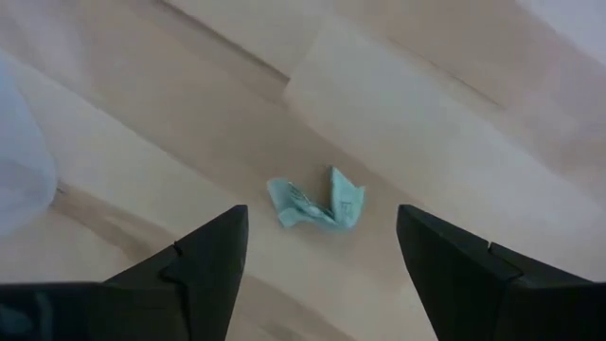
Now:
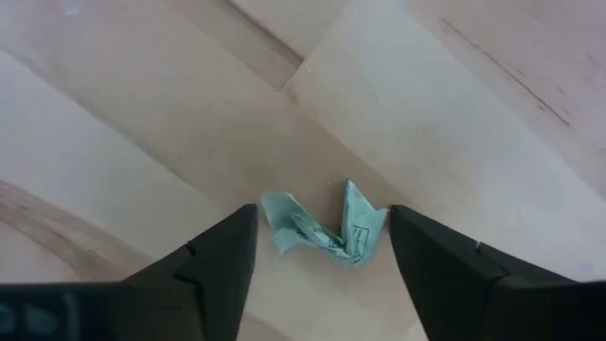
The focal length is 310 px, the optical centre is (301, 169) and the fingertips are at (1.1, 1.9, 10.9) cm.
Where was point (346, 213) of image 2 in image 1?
[332, 191]
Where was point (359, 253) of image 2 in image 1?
[344, 219]
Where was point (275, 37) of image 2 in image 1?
[265, 64]
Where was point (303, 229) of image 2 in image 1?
[300, 206]
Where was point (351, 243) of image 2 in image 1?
[339, 215]
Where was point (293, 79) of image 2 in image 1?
[283, 93]
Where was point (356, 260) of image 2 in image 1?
[342, 226]
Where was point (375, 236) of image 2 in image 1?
[357, 208]
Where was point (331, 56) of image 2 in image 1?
[308, 74]
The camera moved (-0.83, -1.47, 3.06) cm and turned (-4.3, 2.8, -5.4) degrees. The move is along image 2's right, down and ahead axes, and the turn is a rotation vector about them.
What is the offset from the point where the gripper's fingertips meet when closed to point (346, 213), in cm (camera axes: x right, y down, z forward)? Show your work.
Same point in image 1: (332, 191)
Lens distortion: small
Corrected for the turn = (332, 191) rotated by (4.3, -2.8, 5.4) degrees = (316, 170)
Disparity in y = 170 - 213 = -43 px
Pixels from centre = 170 - 169 = 1 px
Depth = (focal length · move down - pixels from centre · move ahead) / disparity = (310 · (-1.47) - 1 · 3.06) / (-43) = (-455.7 - 3.06) / (-43) = -458.76 / (-43) = 10.7 cm
Right of the camera = (x - centre x) · depth / focal length = (346 - 301) · 10.7 / 310 = 1.6 cm
Down from the camera = (y - centre y) · depth / focal length = (213 - 169) · 10.7 / 310 = 1.5 cm
Offset = (right, down, depth) - fingertips = (1.6, 1.5, 10.7) - (1.1, 1.9, 10.9) = (0.5, -0.4, -0.2) cm
Would the fingertips close on that exact spot? yes
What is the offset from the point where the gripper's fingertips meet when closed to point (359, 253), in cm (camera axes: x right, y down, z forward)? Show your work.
Same point in image 1: (344, 219)
Lens distortion: small
Corrected for the turn = (344, 219) rotated by (4.3, -2.8, 5.4) degrees = (325, 198)
Disparity in y = 198 - 253 = -55 px
Pixels from centre = 198 - 169 = 29 px
Depth = (focal length · move down - pixels from centre · move ahead) / disparity = (310 · (-1.47) - 29 · 3.06) / (-55) = (-455.7 - 88.74) / (-55) = -544.44 / (-55) = 9.9 cm
Right of the camera = (x - centre x) · depth / focal length = (359 - 301) · 9.9 / 310 = 1.9 cm
Down from the camera = (y - centre y) · depth / focal length = (253 - 169) · 9.9 / 310 = 2.7 cm
Offset = (right, down, depth) - fingertips = (1.9, 2.7, 9.9) - (1.1, 1.9, 10.9) = (0.8, 0.8, -1.0) cm
Would the fingertips close on that exact spot? yes
